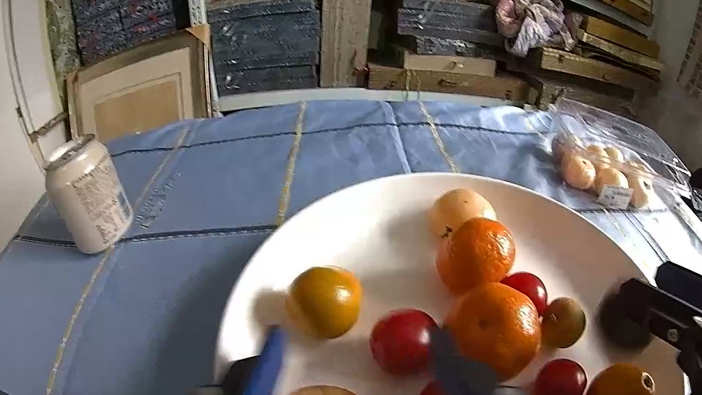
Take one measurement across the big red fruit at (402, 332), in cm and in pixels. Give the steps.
Actual span ≈ 3.1 cm
Edge pixels: (392, 375), (409, 309)
Apparent span = √((409 − 392)² + (375 − 309)²) = 68 px
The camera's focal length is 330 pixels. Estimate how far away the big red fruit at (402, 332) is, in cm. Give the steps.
Depth = focal length × actual span / apparent span = 330 × 3.1 / 68 = 15.0 cm
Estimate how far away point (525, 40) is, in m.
0.84
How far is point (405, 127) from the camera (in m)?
0.36
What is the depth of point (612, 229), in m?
0.25
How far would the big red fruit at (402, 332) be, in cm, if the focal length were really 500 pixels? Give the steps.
Depth = focal length × actual span / apparent span = 500 × 3.1 / 68 = 22.8 cm
